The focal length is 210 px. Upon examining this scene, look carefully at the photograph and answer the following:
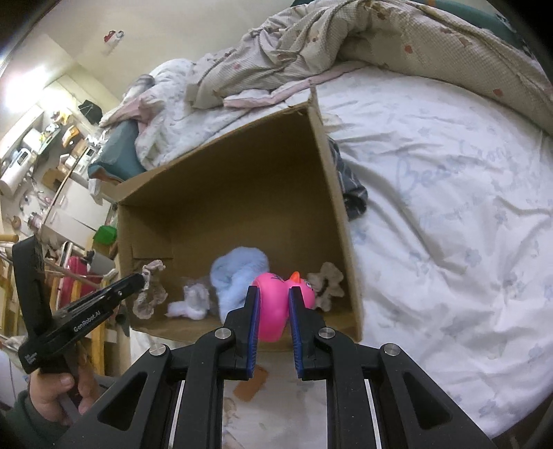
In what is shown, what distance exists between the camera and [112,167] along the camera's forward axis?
1.528 feet

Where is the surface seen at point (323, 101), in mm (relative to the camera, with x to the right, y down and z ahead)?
(109, -311, 395)

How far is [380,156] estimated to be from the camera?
0.263 m

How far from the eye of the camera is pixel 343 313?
0.657ft

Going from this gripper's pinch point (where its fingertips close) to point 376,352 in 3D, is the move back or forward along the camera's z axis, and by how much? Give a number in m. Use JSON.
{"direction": "back", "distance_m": 0.062}

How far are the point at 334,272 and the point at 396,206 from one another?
12.0 cm

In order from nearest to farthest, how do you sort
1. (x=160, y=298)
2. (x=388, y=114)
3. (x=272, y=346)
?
(x=272, y=346) → (x=160, y=298) → (x=388, y=114)

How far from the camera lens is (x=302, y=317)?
3.53 inches

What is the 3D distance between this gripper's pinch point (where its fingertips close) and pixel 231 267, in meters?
0.103

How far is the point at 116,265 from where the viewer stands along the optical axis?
1522 millimetres

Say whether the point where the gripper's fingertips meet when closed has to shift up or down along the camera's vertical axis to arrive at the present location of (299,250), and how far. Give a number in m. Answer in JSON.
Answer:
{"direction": "up", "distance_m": 0.024}

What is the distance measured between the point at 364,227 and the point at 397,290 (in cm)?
8.8

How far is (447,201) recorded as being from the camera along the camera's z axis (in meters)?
0.193

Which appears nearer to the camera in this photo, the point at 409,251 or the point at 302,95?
the point at 409,251

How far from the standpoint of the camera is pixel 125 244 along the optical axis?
0.249m

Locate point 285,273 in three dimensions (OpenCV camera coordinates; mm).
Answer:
(12, 40, 249)

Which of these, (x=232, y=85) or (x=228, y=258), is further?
(x=232, y=85)

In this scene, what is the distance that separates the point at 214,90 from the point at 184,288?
64.6cm

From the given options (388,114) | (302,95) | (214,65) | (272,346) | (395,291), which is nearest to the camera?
(272,346)

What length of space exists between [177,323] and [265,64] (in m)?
0.709

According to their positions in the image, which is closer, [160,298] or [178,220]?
[160,298]

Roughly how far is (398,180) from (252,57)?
2.011 ft

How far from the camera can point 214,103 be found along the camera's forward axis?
63.9cm

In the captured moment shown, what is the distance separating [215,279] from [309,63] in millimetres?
591

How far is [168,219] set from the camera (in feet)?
1.096

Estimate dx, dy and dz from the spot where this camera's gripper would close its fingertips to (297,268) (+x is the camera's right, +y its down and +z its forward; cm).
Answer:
(2.4, -0.3, 11.5)

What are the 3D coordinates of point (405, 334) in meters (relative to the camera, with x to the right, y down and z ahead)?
(0.134, 0.097, 0.172)
